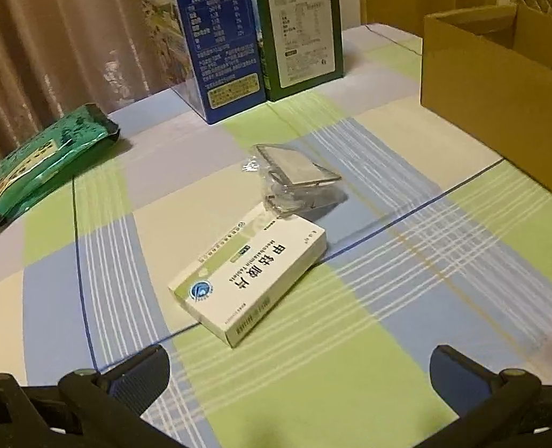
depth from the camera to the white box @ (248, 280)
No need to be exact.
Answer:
30 cm
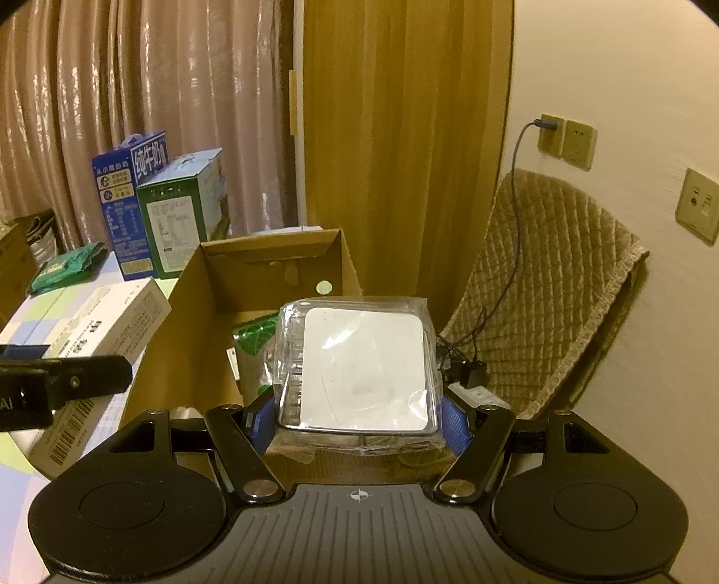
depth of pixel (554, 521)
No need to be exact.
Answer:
4 cm
